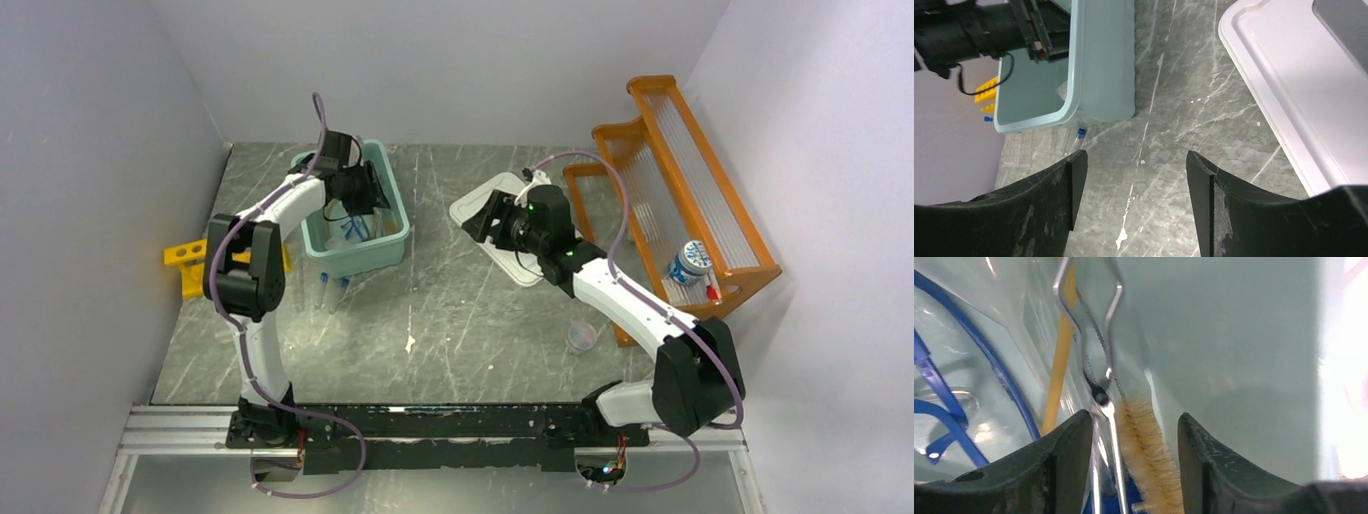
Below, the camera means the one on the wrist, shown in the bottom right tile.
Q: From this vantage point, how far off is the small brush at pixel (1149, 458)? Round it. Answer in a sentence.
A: The small brush at pixel (1149, 458) is at a depth of 17 cm.
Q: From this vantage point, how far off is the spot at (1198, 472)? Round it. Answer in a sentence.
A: The spot at (1198, 472) is at a depth of 9 cm.
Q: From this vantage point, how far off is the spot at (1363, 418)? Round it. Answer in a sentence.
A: The spot at (1363, 418) is at a depth of 35 cm.
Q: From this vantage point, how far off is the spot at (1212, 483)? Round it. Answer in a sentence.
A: The spot at (1212, 483) is at a depth of 7 cm.
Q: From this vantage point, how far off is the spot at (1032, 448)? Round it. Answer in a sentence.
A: The spot at (1032, 448) is at a depth of 10 cm.
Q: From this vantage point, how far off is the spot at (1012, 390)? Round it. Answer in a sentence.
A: The spot at (1012, 390) is at a depth of 19 cm.
